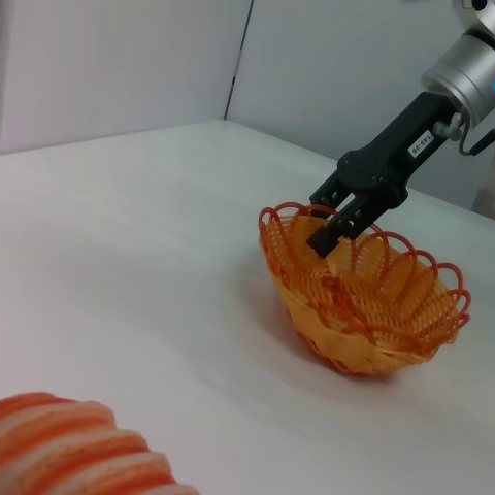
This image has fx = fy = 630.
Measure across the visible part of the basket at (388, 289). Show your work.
Actual span ~ 12.1 cm
Opposite edges: (268, 265), (456, 335)
Span in the image = sqrt((456 - 268)**2 + (335 - 265)**2) = 201 px
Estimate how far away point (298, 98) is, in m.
0.840
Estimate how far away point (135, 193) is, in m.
0.530
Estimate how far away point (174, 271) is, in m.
0.422
